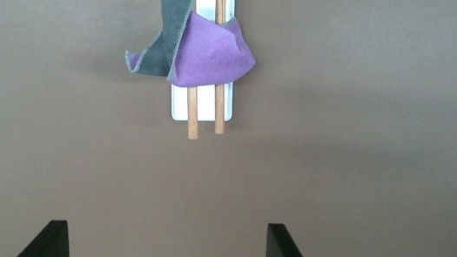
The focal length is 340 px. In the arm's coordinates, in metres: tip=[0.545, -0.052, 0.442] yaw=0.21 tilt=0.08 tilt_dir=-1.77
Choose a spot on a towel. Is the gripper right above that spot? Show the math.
Towel: at (209, 56)
Going straight down, the gripper lands at: (189, 122)
Error right in the picture ≈ 0.028 m
Error up in the picture ≈ 0.092 m
Picture right, in the arm's axes = (cos(yaw), sin(yaw)) = (cos(0.21), sin(0.21)) = (0.978, 0.208)
Picture up, in the arm's axes = (-sin(yaw), cos(yaw)) = (-0.208, 0.978)
Move = error right × picture right + error up × picture up = 0.028 × (0.978, 0.208) + 0.092 × (-0.208, 0.978) = (0.008, 0.096) m
Target = tip + move = (0.545, -0.052) + (0.008, 0.096) = (0.553, 0.044) m
Length of the move = √(0.008² + 0.096²) = 0.096 m
Lined up (within 0.02 m)? 0.096 ≥ 0.02, so no
